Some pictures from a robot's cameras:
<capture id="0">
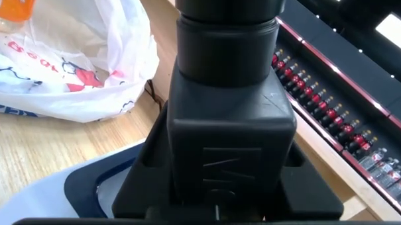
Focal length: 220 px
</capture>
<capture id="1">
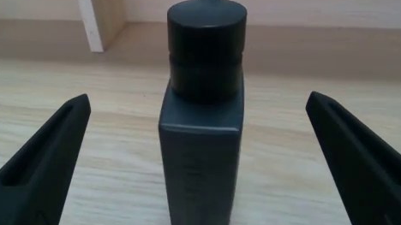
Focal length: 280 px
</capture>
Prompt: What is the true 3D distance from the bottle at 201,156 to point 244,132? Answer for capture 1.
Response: 13.2 cm

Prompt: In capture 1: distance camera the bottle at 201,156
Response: 11.6 cm

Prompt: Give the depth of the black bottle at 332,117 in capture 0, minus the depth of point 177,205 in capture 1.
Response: 152.1 cm

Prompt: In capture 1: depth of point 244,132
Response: 24.4 cm

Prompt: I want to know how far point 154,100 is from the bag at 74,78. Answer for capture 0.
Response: 18.7 cm

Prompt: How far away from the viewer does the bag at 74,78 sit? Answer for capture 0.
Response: 27.0 cm

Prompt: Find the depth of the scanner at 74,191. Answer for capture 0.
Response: 10.0 cm

